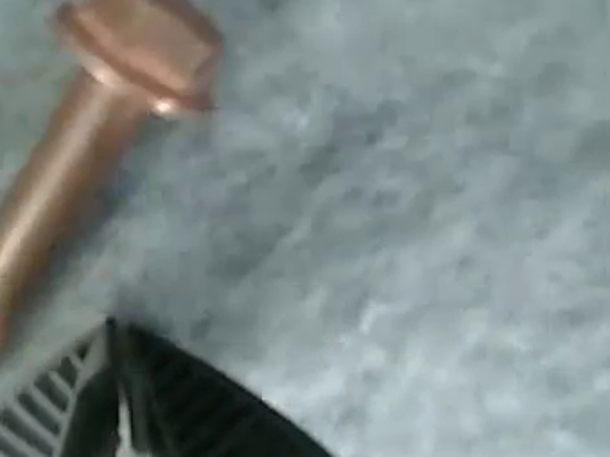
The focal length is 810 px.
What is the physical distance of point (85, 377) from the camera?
0.350 feet

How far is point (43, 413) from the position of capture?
99 millimetres

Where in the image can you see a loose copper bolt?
[47, 192]

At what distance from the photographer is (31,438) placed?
9.5 centimetres

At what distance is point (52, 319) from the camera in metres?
0.136
